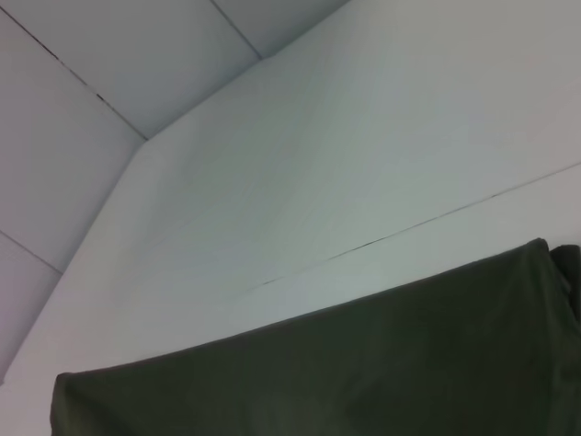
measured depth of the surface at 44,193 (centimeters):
108.9
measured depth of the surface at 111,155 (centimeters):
123.3
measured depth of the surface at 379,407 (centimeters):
34.9
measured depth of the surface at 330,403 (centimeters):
38.0
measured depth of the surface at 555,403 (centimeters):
27.6
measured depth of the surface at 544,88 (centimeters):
44.7
